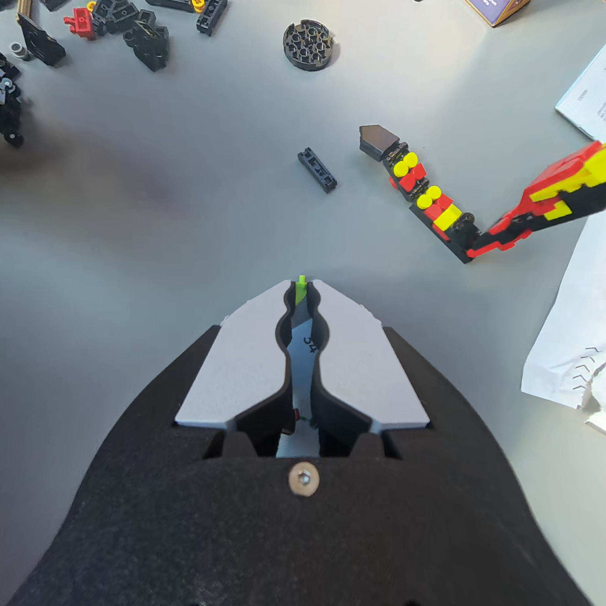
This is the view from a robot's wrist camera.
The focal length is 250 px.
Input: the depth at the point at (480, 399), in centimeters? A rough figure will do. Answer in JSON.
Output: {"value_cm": 14}
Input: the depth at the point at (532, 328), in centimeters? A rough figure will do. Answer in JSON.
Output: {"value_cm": 15}
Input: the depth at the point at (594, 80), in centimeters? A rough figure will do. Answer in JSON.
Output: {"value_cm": 17}
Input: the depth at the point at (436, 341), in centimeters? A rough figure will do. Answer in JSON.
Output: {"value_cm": 15}
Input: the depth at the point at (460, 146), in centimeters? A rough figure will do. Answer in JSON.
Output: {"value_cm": 16}
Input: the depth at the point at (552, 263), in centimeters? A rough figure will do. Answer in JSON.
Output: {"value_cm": 16}
